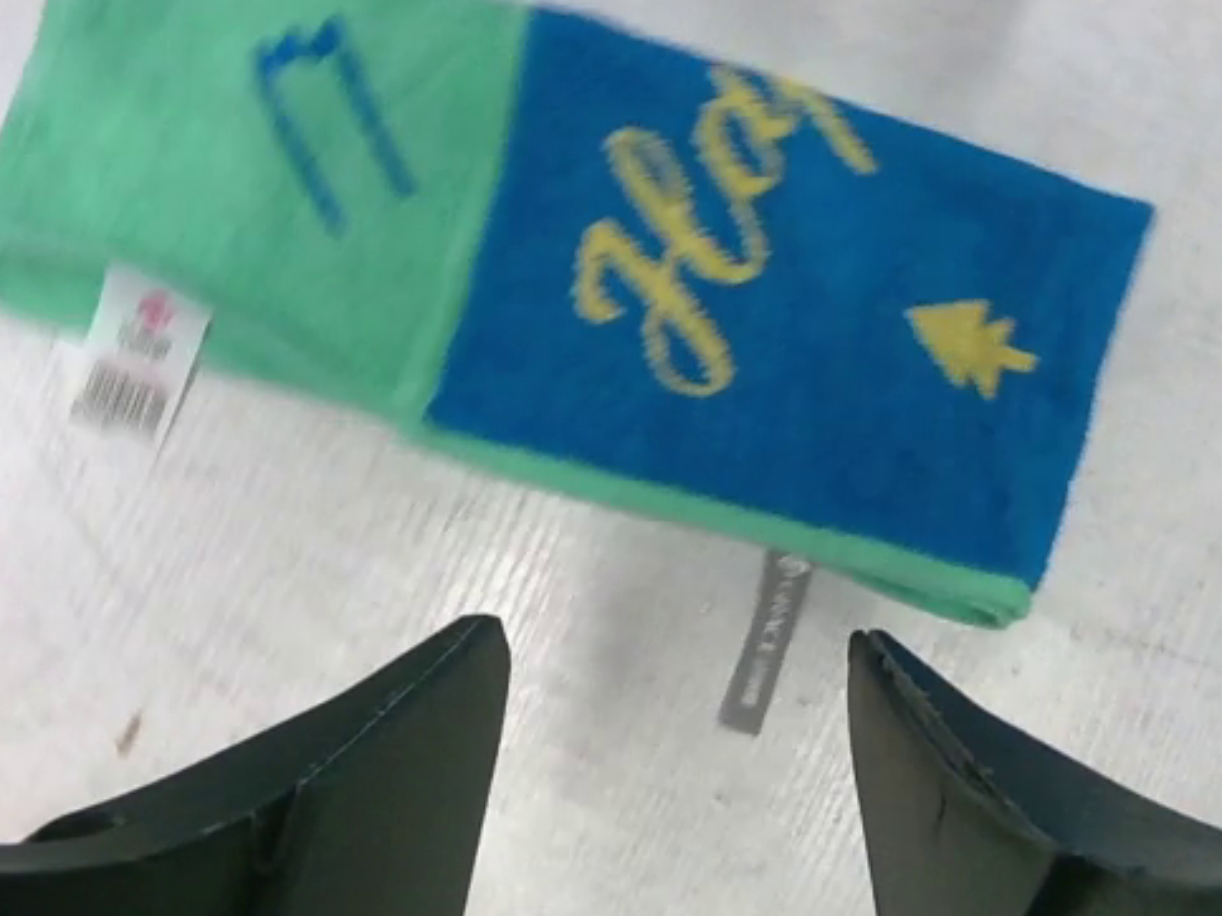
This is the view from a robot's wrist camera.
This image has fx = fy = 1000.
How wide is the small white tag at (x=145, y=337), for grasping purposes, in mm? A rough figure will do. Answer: 32 millimeters
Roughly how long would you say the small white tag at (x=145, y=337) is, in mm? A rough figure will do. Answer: 45 millimeters
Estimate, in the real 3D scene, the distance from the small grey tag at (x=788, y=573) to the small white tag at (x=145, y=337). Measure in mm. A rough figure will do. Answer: 196 millimeters
